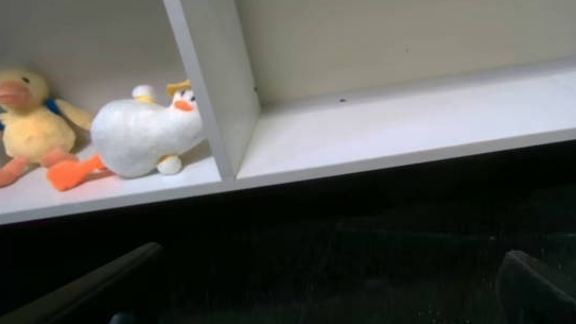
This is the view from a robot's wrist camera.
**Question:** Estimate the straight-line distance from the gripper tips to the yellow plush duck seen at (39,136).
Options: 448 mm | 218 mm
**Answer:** 448 mm

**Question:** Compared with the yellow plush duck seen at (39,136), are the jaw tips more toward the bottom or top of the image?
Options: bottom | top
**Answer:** bottom

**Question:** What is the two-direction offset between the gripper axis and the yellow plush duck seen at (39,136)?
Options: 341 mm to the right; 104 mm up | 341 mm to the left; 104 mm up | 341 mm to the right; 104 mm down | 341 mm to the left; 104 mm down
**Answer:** 341 mm to the left; 104 mm down

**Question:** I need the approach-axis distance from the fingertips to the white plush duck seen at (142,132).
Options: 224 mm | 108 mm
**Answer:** 224 mm

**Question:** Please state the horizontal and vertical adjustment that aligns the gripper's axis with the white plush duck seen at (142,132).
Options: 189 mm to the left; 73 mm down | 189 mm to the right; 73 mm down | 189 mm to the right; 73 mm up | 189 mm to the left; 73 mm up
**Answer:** 189 mm to the left; 73 mm down

